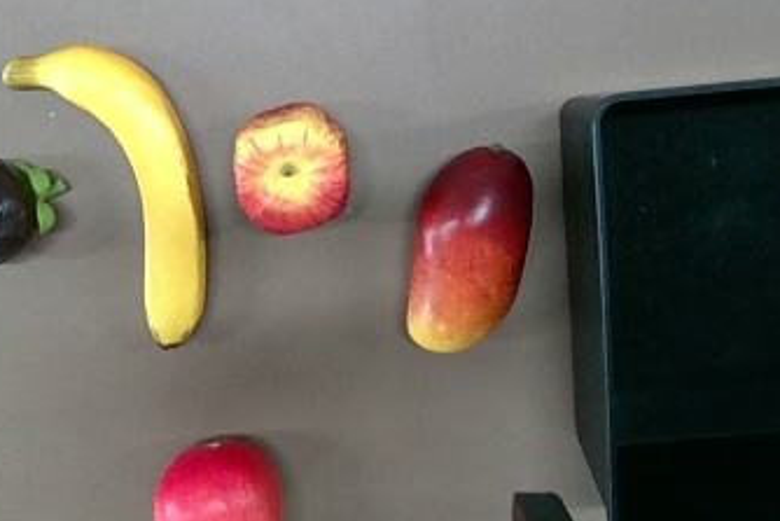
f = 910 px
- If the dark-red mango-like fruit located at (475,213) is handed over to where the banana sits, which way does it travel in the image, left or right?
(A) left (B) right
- (A)
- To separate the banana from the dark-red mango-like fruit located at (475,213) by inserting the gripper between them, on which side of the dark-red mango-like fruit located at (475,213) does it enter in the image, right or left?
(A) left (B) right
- (A)
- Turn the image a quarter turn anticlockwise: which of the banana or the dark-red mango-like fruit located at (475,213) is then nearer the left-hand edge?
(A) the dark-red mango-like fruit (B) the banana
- (B)
